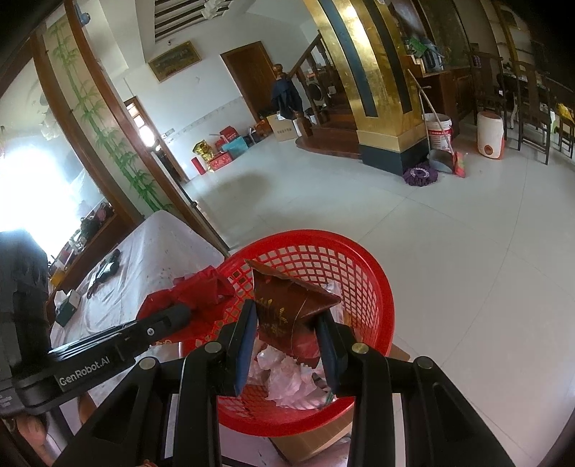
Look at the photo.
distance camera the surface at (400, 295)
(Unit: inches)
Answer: 36.4in
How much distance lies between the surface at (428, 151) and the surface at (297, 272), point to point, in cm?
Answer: 191.2cm
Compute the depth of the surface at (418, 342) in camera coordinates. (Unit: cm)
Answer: 73.7cm
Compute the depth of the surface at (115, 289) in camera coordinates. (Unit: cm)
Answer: 44.9cm
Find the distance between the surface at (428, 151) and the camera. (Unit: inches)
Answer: 57.3in
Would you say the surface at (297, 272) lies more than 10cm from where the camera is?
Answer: yep
